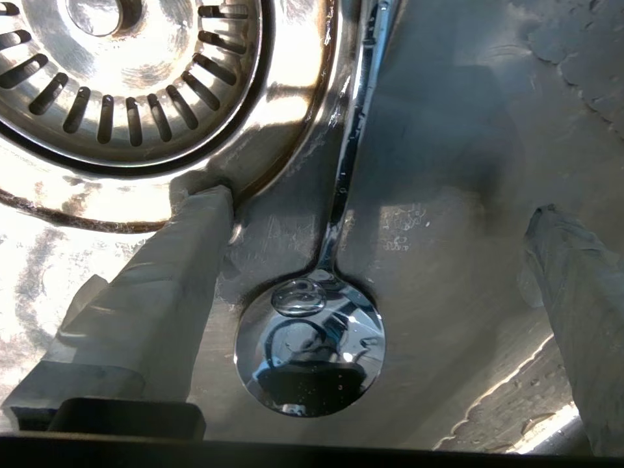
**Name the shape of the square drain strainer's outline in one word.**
Round

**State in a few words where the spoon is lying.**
In a metal sink

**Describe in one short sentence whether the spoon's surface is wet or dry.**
The spoon is wet, with water on its surface.

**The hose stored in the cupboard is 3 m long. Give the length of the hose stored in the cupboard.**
3 m

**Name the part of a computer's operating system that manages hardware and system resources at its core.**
The kernel

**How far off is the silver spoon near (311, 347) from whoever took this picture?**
15.2 cm

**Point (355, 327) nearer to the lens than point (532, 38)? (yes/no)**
no

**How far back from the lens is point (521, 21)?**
11.3 cm

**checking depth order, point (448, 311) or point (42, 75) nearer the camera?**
point (42, 75)

